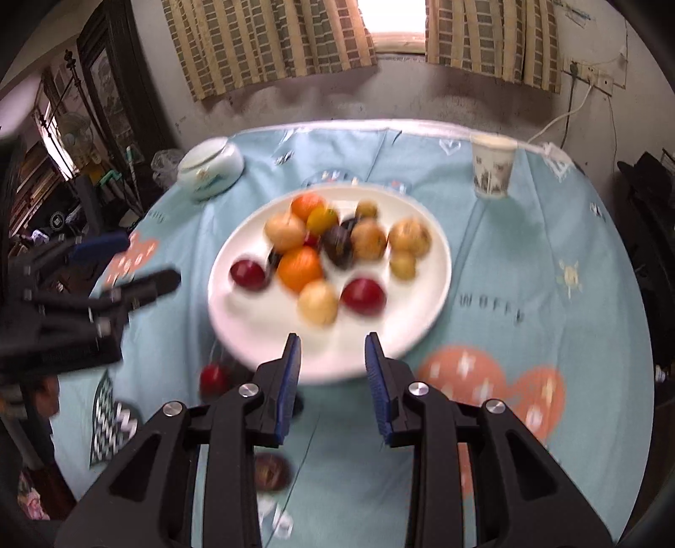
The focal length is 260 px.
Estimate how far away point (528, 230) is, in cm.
26.1
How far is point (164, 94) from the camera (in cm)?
98.9
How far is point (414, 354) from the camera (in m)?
0.21
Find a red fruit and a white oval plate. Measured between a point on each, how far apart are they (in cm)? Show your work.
Red fruit: pixel (362, 295), depth ≈ 21.6 cm
White oval plate: pixel (254, 324), depth ≈ 25.1 cm
Difference across the image ≈ 10.9 cm
Depth difference = 25.1 − 21.6 = 3.5 cm
Total distance = √(difference across the image² + depth difference²) = √(10.9² + 3.5²) = 11.4 cm
